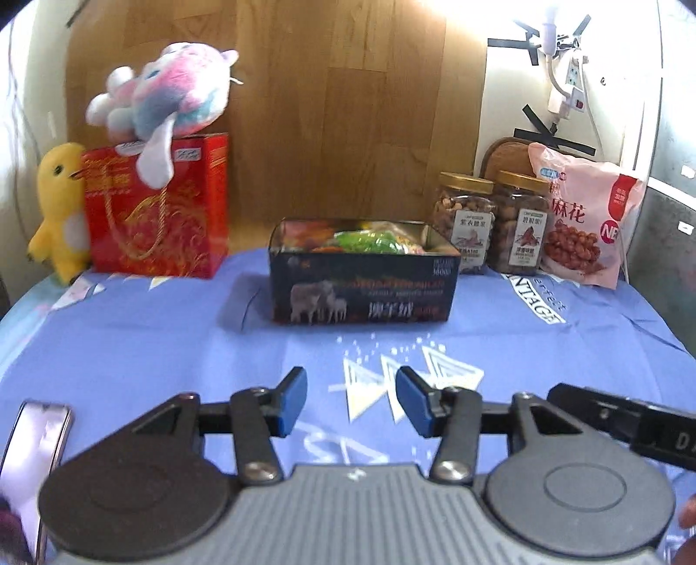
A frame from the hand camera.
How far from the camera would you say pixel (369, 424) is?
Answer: Close to 242 mm.
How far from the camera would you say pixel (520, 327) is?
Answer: Close to 369 mm.
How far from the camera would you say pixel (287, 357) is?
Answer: Close to 298 mm.
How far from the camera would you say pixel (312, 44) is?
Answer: Close to 374 mm.
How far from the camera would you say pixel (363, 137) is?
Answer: Close to 470 mm.
